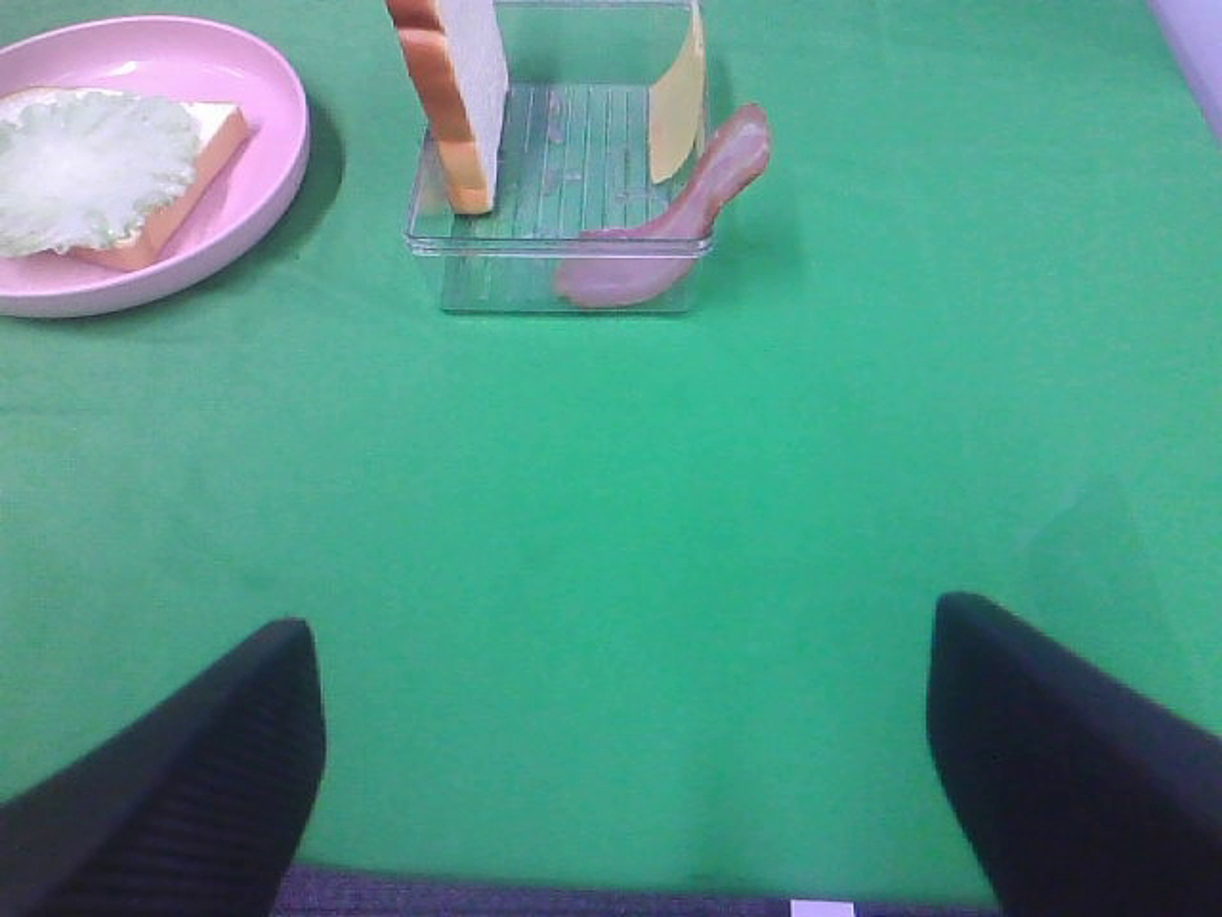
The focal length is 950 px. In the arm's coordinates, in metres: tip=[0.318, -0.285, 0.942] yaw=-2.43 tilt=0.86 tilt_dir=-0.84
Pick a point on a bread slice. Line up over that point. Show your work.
Bread slice: at (447, 37)
Going straight down, the gripper lands at: (610, 840)
Offset right in the picture ~ -0.066 m
Offset up in the picture ~ 0.299 m
Picture right, in the arm's axes = (cos(yaw), sin(yaw)) = (cos(-2.43), sin(-2.43)) = (-0.757, -0.653)
Picture up, in the arm's axes = (-sin(yaw), cos(yaw)) = (0.653, -0.757)
Move = offset right * picture right + offset up * picture up = -0.066 * (-0.757, -0.653) + 0.299 * (0.653, -0.757) = (0.245, -0.183) m
New position = tip + move = (0.318, -0.285) + (0.245, -0.183) = (0.563, -0.468) m
Length of the move = sqrt(0.245**2 + (-0.183)**2) = 0.306 m
Already lined up (within 0.02 m)? 0.306 >= 0.02, so no
